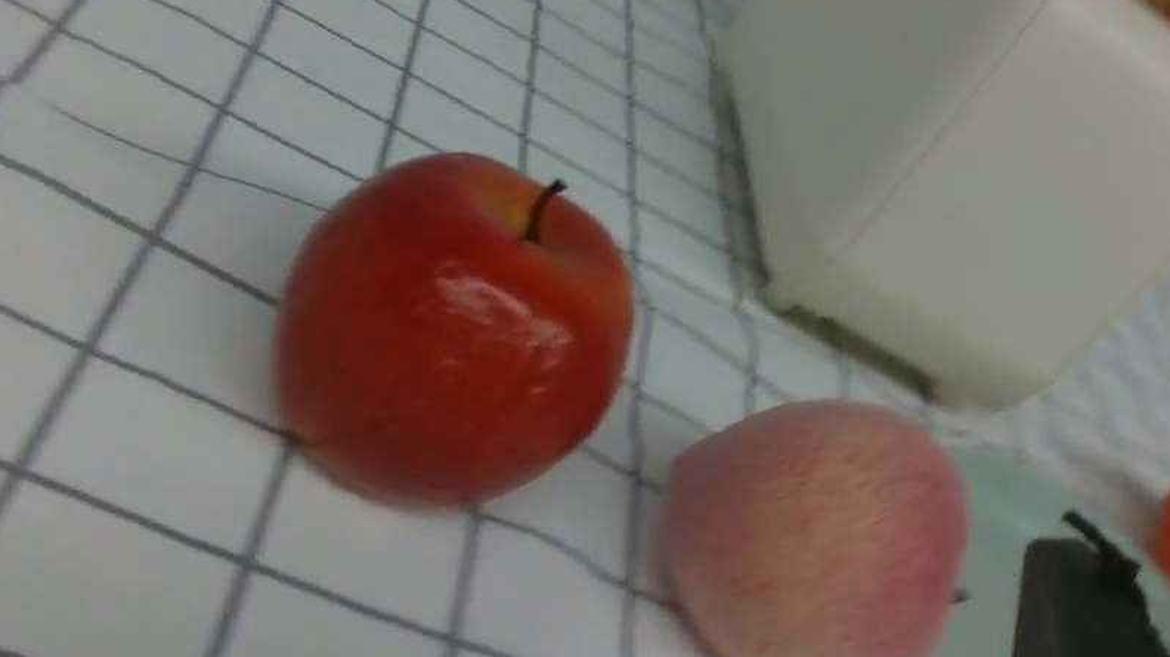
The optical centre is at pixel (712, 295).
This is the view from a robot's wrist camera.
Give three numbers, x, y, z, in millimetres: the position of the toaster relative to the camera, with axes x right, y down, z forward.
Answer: (90, -64, 444)
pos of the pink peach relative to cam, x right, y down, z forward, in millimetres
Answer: (23, 58, 311)
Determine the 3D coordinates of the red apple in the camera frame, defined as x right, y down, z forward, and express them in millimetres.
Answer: (-52, 7, 269)
